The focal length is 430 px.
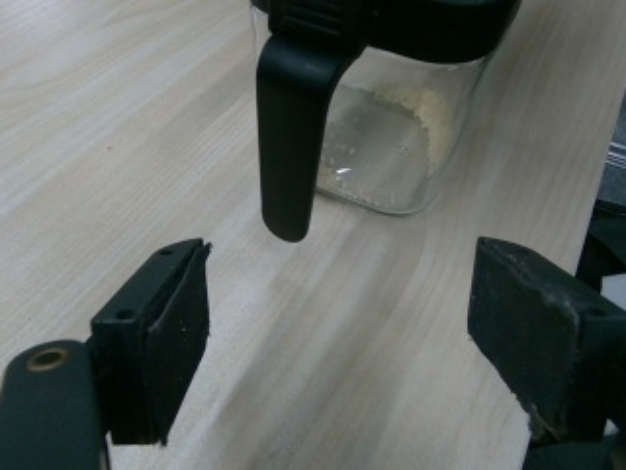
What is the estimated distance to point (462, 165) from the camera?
181 millimetres

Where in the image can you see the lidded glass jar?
(392, 118)

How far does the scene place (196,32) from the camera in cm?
23.2

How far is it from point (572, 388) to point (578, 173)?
0.142 metres

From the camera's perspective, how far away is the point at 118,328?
0.064 metres

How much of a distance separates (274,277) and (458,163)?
3.70 inches

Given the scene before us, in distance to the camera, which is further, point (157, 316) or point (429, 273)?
point (429, 273)

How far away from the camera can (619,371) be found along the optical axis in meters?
0.066

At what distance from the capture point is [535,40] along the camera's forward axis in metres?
0.239

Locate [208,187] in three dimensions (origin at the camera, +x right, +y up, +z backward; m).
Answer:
(-0.042, 0.019, -0.170)

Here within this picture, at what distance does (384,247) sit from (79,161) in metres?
0.130

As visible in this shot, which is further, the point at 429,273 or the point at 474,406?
the point at 429,273

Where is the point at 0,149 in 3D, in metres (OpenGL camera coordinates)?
(-0.132, 0.036, -0.177)

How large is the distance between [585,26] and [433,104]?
197mm

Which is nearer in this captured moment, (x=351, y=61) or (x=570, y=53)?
(x=351, y=61)

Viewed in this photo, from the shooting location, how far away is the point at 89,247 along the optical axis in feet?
0.497

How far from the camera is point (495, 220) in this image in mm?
165

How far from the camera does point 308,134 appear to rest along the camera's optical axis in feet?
0.338
